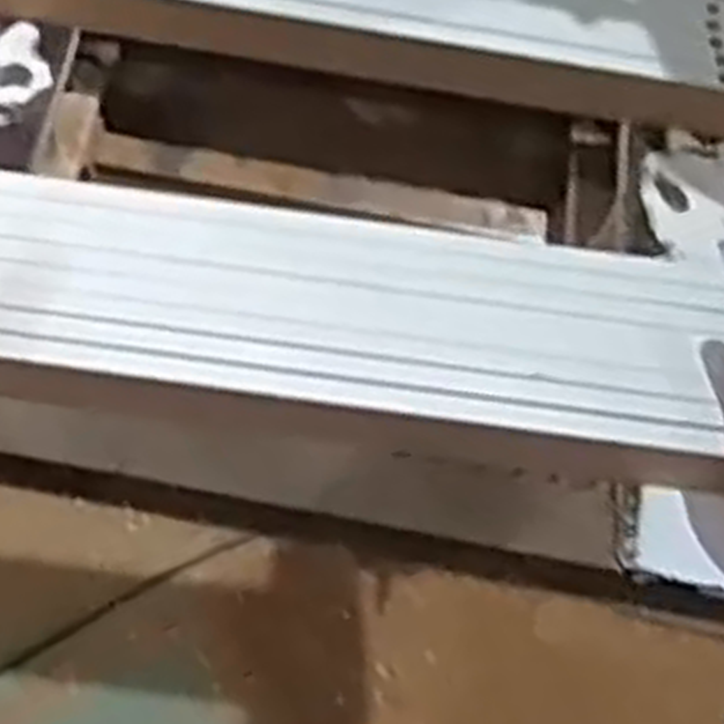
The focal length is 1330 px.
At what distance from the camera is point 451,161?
86.2cm

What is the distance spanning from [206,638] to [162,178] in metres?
0.586

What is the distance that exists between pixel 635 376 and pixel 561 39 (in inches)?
8.07

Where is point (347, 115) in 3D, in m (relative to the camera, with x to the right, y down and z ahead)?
(-0.009, -0.163, 0.875)

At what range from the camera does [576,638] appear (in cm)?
128.4

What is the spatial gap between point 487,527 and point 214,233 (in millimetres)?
636

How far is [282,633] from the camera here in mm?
1249

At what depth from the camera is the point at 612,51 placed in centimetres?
72.1

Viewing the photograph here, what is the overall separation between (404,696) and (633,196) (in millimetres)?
647

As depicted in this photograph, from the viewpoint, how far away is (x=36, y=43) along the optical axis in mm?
710

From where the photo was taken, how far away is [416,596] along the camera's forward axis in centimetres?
128.0

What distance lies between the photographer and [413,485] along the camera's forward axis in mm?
1208

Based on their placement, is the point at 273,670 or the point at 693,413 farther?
the point at 273,670

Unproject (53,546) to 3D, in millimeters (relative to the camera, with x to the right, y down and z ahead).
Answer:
(-293, 176, 1251)

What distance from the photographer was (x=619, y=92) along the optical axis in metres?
0.727

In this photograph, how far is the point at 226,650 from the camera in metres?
1.246

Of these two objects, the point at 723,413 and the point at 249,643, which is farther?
the point at 249,643

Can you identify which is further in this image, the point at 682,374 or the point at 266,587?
the point at 266,587

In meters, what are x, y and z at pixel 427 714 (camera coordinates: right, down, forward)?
(0.057, 0.317, 1.235)

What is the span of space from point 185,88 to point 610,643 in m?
0.696

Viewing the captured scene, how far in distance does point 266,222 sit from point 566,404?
0.166 metres
